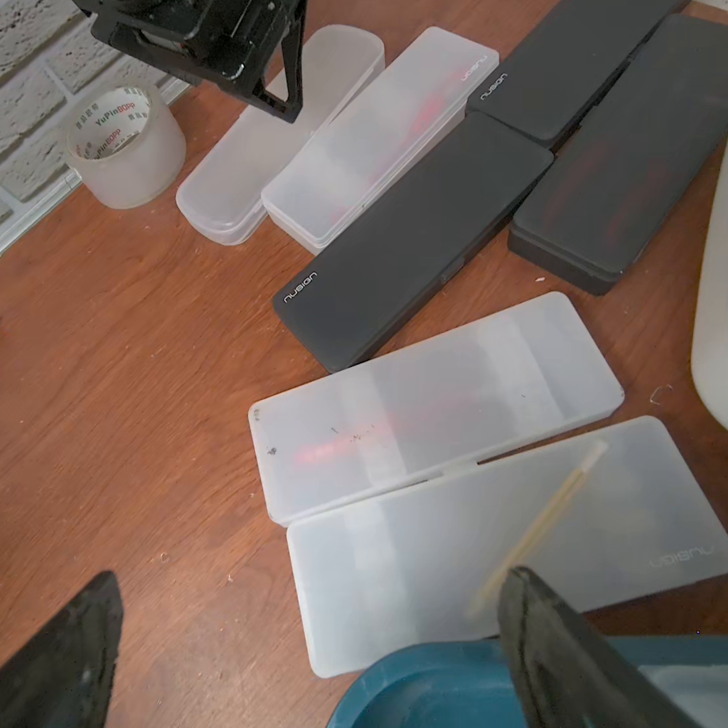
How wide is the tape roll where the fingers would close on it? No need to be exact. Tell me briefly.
The span of the tape roll from edge to edge is 4in.
